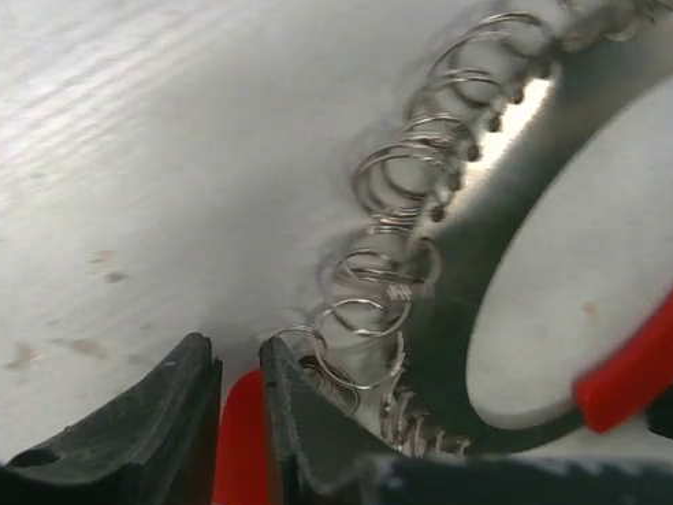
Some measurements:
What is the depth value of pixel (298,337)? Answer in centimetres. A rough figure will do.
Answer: 15 centimetres
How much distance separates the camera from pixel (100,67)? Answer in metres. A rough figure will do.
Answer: 0.13 metres
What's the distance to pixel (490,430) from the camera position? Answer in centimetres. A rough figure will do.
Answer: 17 centimetres
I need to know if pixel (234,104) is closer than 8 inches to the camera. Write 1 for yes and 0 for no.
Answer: 1
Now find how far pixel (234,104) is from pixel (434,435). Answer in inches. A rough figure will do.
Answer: 4 inches
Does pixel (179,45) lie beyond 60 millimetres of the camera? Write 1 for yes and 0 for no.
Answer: 1
